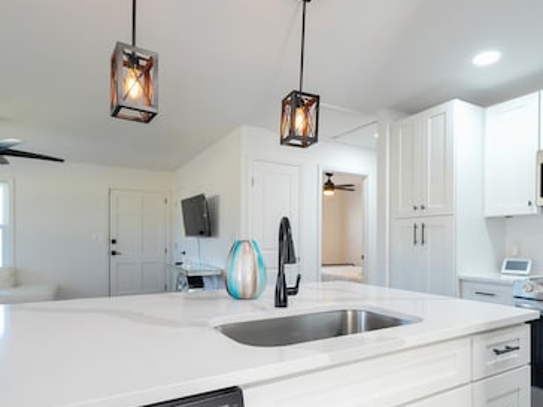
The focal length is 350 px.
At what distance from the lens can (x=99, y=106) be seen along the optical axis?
3.37 metres

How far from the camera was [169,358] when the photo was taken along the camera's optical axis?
827 mm

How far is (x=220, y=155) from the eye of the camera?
174 inches

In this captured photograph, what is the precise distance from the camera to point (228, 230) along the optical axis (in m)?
4.09

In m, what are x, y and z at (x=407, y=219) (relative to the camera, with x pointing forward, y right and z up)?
(3.10, 1.21, -0.16)

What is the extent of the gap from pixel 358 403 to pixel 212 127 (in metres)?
3.39

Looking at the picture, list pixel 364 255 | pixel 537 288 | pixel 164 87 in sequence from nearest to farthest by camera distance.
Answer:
pixel 537 288, pixel 164 87, pixel 364 255

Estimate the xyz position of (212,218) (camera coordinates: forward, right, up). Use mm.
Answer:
(4582, -762, -213)

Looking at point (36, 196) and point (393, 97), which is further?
point (36, 196)

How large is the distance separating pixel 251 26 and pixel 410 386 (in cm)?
216

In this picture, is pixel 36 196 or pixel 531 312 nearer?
pixel 531 312

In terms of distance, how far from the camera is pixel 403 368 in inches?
40.1

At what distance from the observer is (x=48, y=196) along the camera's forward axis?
18.3 feet

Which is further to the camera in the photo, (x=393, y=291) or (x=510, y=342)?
(x=393, y=291)

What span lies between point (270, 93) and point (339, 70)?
0.64 m

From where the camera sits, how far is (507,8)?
2012 millimetres

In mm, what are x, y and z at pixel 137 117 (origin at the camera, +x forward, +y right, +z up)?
(1385, -512, 326)

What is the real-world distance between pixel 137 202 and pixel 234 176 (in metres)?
3.08

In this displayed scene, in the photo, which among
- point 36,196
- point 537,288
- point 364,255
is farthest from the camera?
point 36,196

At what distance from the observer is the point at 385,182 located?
10.9 feet

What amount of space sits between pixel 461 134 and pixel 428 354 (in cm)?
222

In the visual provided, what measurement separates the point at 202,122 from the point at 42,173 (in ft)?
11.0

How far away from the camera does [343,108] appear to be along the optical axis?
132 inches
